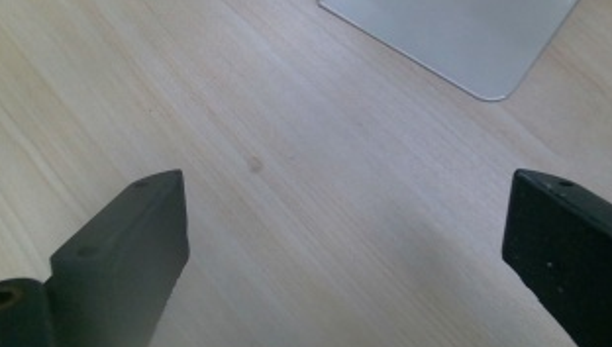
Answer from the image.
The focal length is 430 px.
[request] Is the spot at 497,212 less than 3 inches away from where the picture was taken? Write 1 for yes and 0 for no.
[reply] 0
[request] Find the flat grey metal plate. Give the pixel, then the depth in inches.
[reply] 469,0, 6.5 inches
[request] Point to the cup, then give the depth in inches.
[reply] No cup in view.
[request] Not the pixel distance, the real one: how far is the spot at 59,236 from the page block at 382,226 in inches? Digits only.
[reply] Not in frame.
